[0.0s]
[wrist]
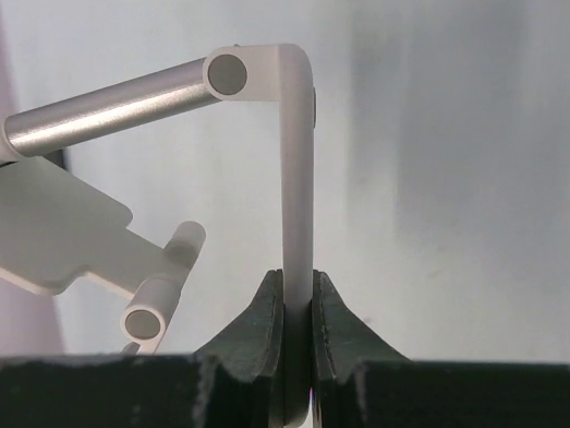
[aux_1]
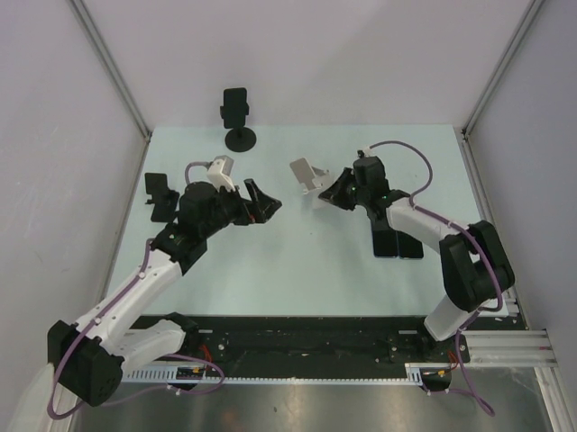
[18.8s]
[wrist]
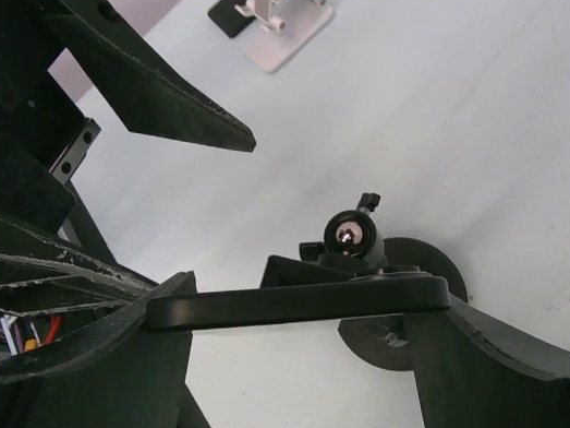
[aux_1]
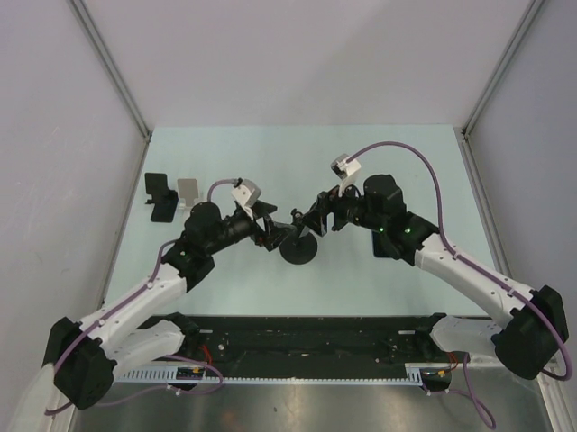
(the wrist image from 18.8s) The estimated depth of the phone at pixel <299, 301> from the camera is 105 mm.
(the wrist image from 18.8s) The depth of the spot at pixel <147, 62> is 184 mm.
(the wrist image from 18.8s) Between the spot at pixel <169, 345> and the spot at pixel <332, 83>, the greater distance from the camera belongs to the spot at pixel <332, 83>.
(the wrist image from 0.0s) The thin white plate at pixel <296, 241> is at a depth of 110 mm.
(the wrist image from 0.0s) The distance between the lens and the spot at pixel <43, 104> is 528 mm.
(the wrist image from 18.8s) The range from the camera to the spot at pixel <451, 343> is 98 mm.
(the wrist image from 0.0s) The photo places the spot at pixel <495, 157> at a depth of 191 mm.
